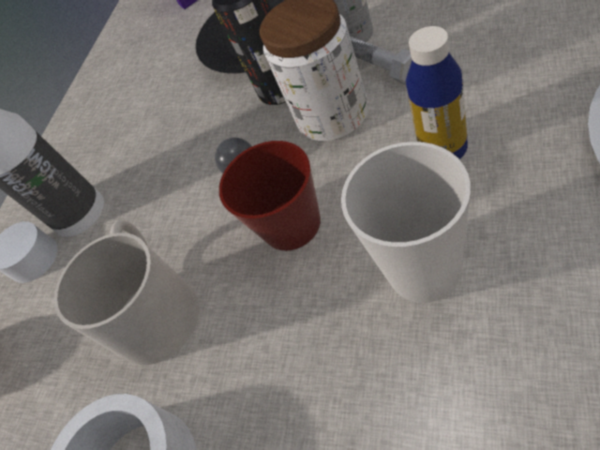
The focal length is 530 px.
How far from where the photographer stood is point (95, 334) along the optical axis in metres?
0.421

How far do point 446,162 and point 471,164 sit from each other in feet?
0.439

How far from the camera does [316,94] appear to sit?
500mm

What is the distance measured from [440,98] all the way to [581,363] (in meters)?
0.227

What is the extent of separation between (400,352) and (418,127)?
0.199 metres

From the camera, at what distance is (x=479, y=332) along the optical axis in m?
0.399

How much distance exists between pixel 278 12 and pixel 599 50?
0.319 metres

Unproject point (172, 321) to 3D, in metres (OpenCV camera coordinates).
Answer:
(-0.108, 0.082, 0.454)

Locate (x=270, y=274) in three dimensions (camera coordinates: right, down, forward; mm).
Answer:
(-27, 46, 490)

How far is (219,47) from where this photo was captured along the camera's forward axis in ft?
2.310

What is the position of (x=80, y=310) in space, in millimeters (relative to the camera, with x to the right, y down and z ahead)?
(-189, 74, 462)

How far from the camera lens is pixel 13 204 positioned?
2.186 feet

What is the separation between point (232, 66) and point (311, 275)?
1.060 feet

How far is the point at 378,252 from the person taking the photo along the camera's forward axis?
0.355 meters

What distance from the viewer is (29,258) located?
563 millimetres

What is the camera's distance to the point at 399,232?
1.453 ft

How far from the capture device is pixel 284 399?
420mm
